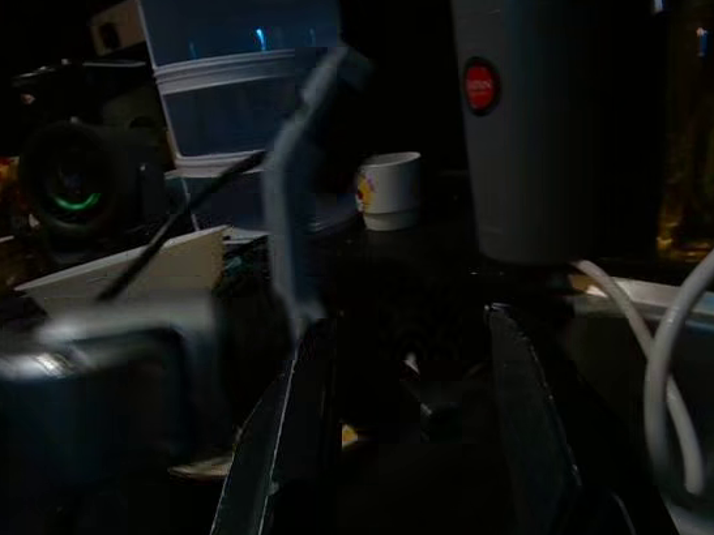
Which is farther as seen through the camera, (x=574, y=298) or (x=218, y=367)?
(x=574, y=298)

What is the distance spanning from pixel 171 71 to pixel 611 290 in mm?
507

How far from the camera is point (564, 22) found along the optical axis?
0.369 metres

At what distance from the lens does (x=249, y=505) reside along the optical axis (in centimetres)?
6.7

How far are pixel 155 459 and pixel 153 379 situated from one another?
0.082 feet

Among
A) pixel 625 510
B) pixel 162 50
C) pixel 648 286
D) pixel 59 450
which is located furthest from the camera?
pixel 162 50

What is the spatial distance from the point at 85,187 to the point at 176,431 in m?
0.620

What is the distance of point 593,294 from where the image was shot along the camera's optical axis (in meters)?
0.418

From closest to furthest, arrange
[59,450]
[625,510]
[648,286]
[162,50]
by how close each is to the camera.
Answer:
[625,510], [59,450], [648,286], [162,50]

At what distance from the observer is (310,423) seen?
0.077 m

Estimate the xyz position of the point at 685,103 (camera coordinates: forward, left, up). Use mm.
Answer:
(368, -239, 119)

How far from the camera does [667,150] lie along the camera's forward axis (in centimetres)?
39.5

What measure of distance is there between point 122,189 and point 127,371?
1.903 ft

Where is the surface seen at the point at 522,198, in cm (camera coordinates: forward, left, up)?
(42.9, -13.7, 5.7)

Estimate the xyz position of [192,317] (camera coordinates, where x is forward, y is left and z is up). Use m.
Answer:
(0.171, 0.052, -0.016)

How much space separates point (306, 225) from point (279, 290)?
2.4cm

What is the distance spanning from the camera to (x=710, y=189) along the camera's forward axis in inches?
15.01

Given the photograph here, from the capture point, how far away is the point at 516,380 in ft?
0.302

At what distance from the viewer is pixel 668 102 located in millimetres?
379

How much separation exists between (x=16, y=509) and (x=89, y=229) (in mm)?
593

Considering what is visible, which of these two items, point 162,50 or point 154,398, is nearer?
point 154,398

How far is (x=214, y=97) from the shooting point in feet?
1.951

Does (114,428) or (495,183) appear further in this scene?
(495,183)
